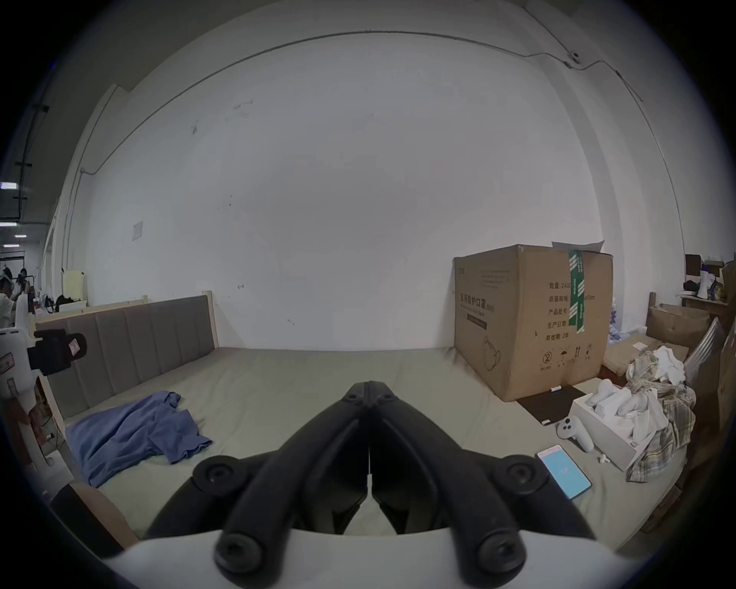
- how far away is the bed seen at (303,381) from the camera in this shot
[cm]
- around 80.6 cm
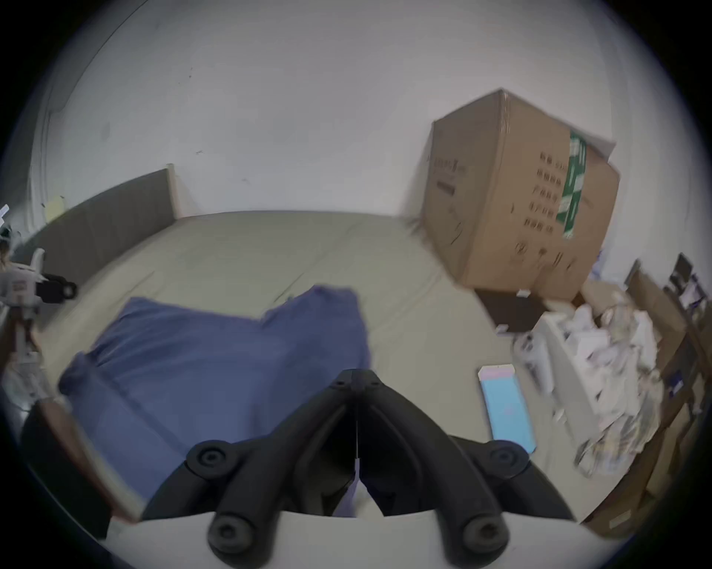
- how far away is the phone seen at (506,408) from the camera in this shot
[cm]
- around 23.1 cm
